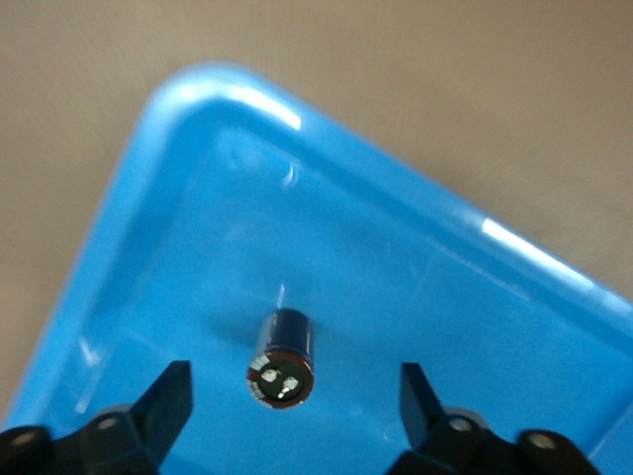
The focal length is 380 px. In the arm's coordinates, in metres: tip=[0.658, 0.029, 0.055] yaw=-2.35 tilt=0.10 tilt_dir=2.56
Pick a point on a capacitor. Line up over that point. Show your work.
Capacitor: pixel (280, 378)
Spot straight below the gripper: (296, 379)
Offset right in the image ≈ -0.007 m
Offset up in the image ≈ 0.000 m
Image right, in the arm's axes = (cos(yaw), sin(yaw)) = (cos(-2.35), sin(-2.35)) = (-0.703, -0.711)
Image up, in the arm's axes = (-sin(yaw), cos(yaw)) = (0.711, -0.703)
Move = offset right × image right + offset up × image up = -0.007 × (-0.703, -0.711) + 0.000 × (0.711, -0.703) = (0.005, 0.005) m
Target = tip + move = (0.658, 0.029) + (0.005, 0.005) = (0.663, 0.034) m
Distance to move = √(0.005² + 0.005²) = 0.007 m
Already lined up (within 0.02 m)? 0.007 < 0.02, so yes
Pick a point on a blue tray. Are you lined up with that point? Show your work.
Blue tray: pixel (247, 208)
Spot straight below the gripper: (296, 379)
Offset right in the image ≈ -0.024 m
Offset up in the image ≈ 0.072 m
Image right, in the arm's axes = (cos(yaw), sin(yaw)) = (cos(-2.35), sin(-2.35)) = (-0.703, -0.711)
Image up, in the arm's axes = (-sin(yaw), cos(yaw)) = (0.711, -0.703)
Move = offset right × image right + offset up × image up = -0.024 × (-0.703, -0.711) + 0.072 × (0.711, -0.703) = (0.068, -0.034) m
Target = tip + move = (0.658, 0.029) + (0.068, -0.034) = (0.726, -0.005) m
Distance to move = √(0.068² + (-0.034)²) = 0.076 m
Lined up (within 0.02 m)? 0.076 ≥ 0.02, so no
